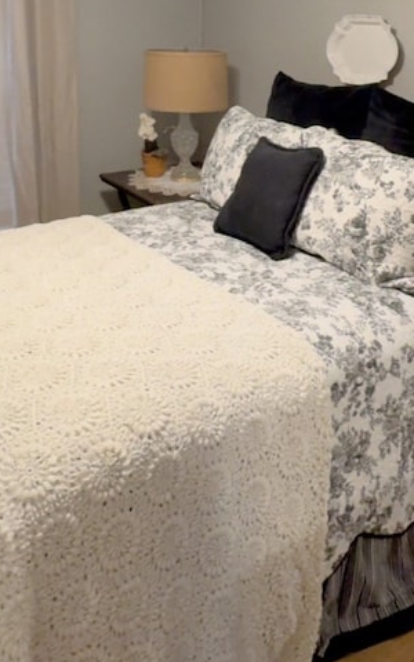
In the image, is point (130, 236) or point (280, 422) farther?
point (130, 236)

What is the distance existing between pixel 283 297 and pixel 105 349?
56 centimetres

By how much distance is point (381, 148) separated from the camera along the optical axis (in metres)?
2.25

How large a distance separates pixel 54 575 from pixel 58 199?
253 cm

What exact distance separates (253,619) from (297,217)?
117cm

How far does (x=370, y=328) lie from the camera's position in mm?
1787

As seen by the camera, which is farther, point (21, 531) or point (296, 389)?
point (296, 389)

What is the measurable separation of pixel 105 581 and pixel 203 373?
0.42 m

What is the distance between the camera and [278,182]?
2288 millimetres

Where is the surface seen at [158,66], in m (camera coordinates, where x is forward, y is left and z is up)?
(3.20, 0.24, 1.26)

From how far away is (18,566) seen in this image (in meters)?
1.20

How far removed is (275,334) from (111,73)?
241 centimetres

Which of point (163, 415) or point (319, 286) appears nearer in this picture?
point (163, 415)

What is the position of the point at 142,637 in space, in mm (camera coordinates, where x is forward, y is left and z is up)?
(1437, 116, -551)

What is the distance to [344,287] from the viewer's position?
2004 millimetres

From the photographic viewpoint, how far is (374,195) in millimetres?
2071

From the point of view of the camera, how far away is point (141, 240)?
7.88 feet

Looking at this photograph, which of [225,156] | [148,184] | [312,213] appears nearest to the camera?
[312,213]

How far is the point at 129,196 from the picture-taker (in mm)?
3587

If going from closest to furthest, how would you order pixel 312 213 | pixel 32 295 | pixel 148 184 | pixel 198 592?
pixel 198 592 → pixel 32 295 → pixel 312 213 → pixel 148 184

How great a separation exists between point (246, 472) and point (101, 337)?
45cm

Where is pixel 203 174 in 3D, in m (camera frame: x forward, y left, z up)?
(2.81, 0.01, 0.64)

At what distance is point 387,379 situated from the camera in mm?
1767
